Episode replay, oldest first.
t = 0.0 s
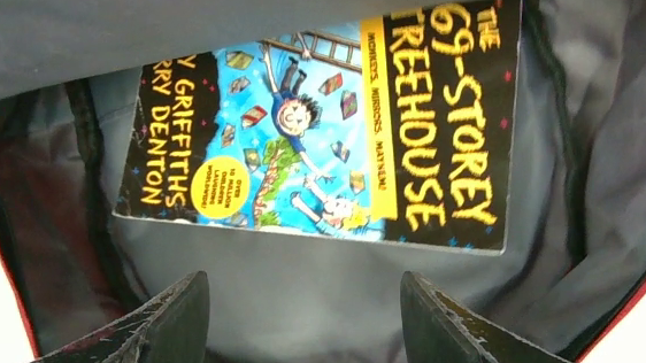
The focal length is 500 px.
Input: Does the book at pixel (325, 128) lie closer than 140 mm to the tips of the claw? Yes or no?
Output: Yes.
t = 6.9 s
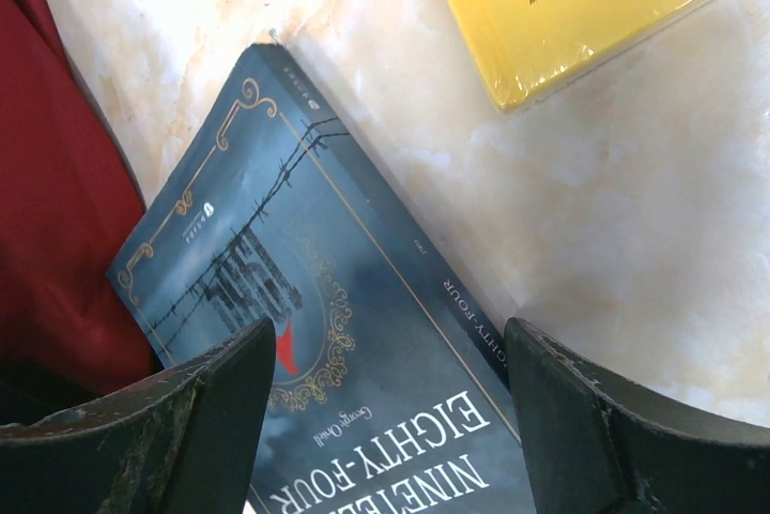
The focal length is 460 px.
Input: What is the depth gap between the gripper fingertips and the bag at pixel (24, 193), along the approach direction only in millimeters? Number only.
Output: 70
